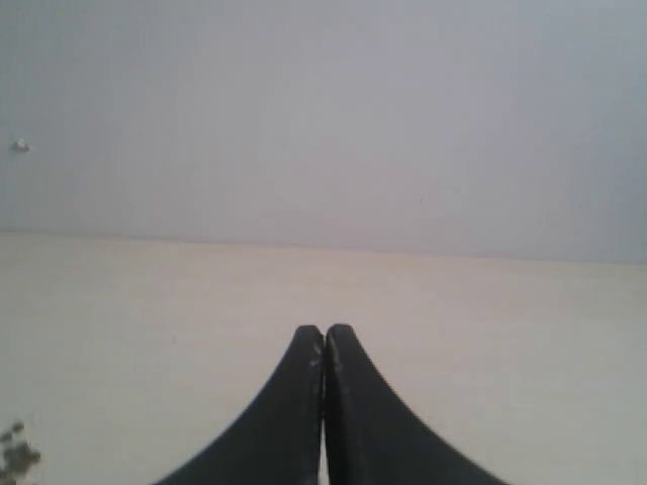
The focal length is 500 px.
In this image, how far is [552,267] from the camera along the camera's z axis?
0.69 metres

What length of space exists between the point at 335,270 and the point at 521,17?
1.228ft

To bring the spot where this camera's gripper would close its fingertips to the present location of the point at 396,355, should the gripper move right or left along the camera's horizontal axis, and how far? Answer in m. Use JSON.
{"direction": "right", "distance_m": 0.075}

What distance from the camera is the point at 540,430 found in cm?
41.2

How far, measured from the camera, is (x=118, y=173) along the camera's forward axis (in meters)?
0.69

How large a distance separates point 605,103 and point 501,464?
454mm

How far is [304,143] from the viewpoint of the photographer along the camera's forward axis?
25.92 inches

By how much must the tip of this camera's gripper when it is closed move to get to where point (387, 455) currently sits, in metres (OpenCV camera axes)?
(0.009, -0.001, -0.053)

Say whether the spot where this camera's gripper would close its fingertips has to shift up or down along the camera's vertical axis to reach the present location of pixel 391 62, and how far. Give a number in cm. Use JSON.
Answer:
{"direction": "up", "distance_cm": 22.8}

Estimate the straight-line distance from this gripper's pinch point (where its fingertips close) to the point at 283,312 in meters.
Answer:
0.45

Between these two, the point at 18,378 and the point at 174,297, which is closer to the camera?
the point at 18,378

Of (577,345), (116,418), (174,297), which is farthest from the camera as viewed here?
(174,297)

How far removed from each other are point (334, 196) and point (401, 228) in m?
0.11

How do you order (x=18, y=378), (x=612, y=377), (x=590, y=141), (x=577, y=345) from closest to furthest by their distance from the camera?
(x=18, y=378), (x=612, y=377), (x=577, y=345), (x=590, y=141)

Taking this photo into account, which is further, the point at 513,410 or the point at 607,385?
the point at 607,385

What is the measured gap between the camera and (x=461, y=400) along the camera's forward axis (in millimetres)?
441

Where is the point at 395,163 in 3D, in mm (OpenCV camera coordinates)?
(98, -80, 662)

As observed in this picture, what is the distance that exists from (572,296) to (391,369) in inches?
11.36

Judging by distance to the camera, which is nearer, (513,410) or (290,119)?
(513,410)

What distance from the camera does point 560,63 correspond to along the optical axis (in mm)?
597

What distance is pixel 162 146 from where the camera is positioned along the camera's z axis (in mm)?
671

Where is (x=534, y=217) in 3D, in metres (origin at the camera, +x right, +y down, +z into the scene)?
(0.288, -0.008, 0.682)

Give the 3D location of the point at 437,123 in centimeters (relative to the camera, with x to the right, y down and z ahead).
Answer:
(14.6, -12.7, 63.6)

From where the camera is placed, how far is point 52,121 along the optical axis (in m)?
0.67

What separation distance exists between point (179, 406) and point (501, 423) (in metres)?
0.27

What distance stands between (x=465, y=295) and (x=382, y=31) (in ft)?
1.09

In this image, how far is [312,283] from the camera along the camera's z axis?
2.047 ft
